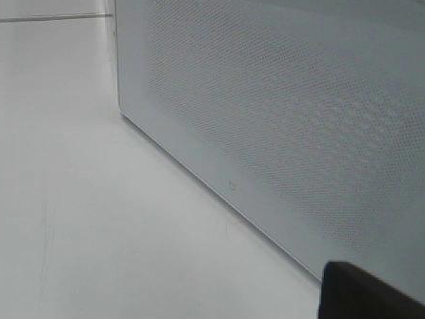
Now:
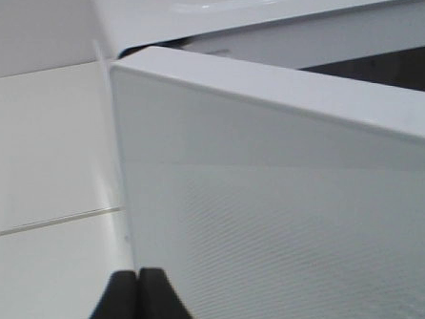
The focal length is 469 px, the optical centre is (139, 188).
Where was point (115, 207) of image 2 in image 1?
[109, 13]
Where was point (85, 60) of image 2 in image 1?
out of view
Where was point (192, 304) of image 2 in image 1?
[150, 57]
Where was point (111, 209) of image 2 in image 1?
[105, 15]
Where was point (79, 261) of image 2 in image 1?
[77, 48]
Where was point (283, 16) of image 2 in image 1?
out of view
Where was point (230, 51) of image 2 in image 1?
out of view
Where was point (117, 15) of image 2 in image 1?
out of view
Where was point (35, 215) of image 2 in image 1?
[44, 10]
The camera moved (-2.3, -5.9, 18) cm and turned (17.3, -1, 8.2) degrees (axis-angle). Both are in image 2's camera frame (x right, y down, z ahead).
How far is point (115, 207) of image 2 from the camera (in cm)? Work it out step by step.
In image 1: (109, 13)
Lens distortion: small
Without the rotation = (109, 13) rotated by (-17.3, 1, -8.2) degrees = (105, 167)
Parallax in y = 167 - 207 = -40 px
Pixels from centre = 167 - 188 = -21 px
Depth = (focal length × move down - pixels from centre × move ahead) / parallax = (469 × (-5.9) - (-21) × 18) / (-40) = (-2767.1 - (-378)) / (-40) = -2389.1 / (-40) = 59.7 cm
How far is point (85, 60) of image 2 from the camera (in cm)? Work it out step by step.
In image 1: out of view, so can't triangulate
Depth by eye ≈ 106.7 cm
